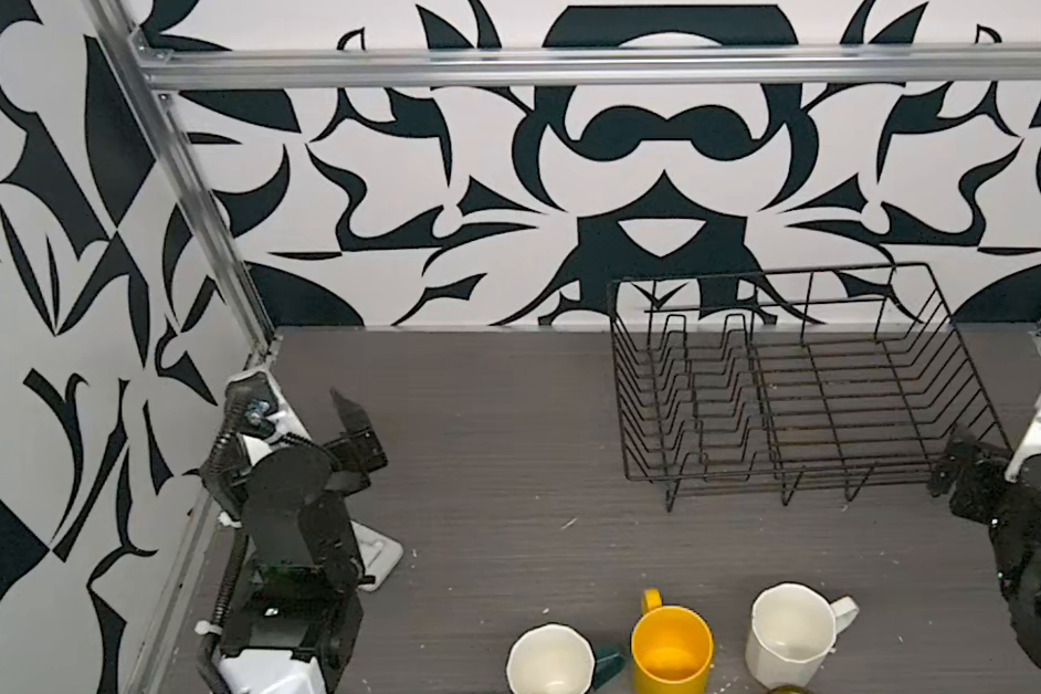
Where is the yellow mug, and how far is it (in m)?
(671, 651), 0.902 m
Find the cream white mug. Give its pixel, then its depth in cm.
(792, 628), 88.8 cm
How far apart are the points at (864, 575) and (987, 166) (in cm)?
55.0
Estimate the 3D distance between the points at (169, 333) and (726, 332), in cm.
72.3
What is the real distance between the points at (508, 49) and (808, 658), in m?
0.733
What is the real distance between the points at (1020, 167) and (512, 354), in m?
0.736
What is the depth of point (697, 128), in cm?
103.4
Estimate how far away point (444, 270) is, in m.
1.203
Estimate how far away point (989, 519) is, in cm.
70.7
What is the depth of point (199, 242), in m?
1.118
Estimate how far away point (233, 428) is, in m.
0.515
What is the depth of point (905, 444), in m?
1.098
